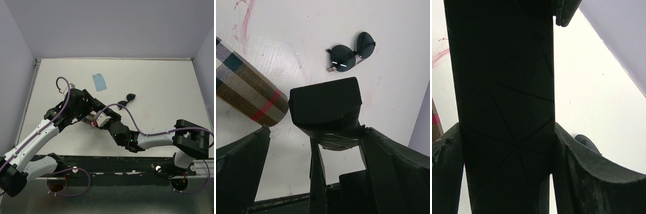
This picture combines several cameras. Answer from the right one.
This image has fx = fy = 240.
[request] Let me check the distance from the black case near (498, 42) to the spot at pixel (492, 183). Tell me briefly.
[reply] It comes to 74 millimeters.
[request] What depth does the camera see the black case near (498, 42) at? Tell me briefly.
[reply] 105 millimeters.
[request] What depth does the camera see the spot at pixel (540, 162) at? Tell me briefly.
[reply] It's roughly 123 millimeters from the lens.
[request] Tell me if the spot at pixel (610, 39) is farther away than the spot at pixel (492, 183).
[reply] Yep
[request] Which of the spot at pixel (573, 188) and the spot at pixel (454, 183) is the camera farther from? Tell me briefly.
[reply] The spot at pixel (454, 183), I'd say.
